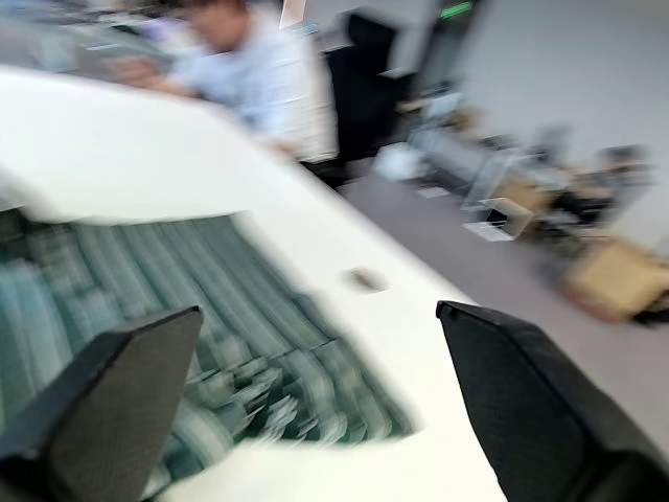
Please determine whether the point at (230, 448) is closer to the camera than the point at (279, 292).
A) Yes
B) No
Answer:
A
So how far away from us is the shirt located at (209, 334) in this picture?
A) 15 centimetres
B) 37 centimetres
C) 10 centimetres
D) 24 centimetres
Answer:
D
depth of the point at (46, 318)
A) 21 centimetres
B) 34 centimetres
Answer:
A
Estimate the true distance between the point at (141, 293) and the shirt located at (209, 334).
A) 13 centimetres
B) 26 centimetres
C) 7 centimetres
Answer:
C
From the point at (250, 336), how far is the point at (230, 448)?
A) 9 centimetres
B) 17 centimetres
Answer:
A
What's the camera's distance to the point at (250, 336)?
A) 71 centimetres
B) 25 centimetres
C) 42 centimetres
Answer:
B
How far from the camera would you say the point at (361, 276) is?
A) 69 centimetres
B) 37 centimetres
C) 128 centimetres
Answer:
B
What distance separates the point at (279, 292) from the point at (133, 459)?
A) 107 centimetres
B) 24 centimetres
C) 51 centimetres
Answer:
B
